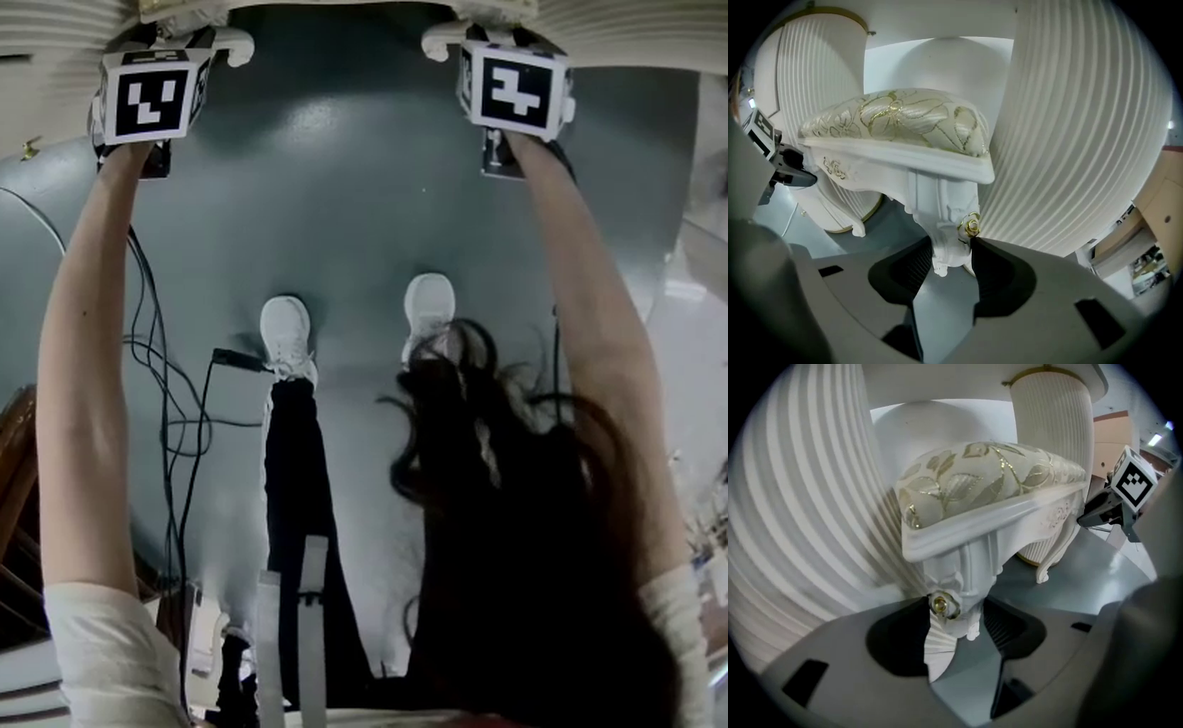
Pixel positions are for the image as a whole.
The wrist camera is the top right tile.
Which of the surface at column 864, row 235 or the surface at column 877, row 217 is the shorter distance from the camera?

the surface at column 864, row 235

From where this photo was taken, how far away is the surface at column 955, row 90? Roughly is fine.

39 centimetres

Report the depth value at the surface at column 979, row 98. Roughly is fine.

41 centimetres

